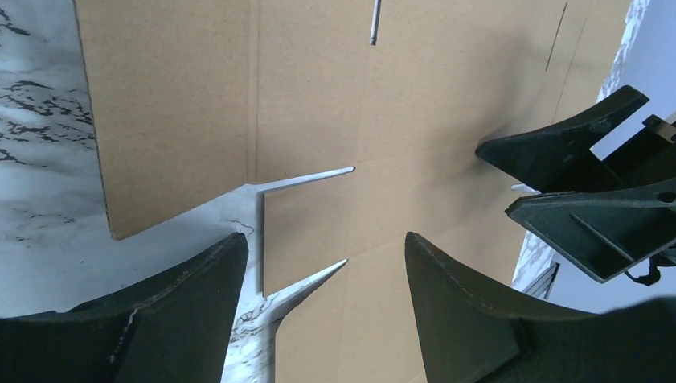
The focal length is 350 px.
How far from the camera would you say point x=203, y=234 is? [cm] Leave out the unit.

13.9

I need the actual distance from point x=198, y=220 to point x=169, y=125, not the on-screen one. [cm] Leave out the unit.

3.8

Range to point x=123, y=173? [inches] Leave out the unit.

4.4

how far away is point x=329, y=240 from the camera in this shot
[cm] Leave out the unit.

19.3

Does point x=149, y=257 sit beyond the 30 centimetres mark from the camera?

No

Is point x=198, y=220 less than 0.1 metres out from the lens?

No

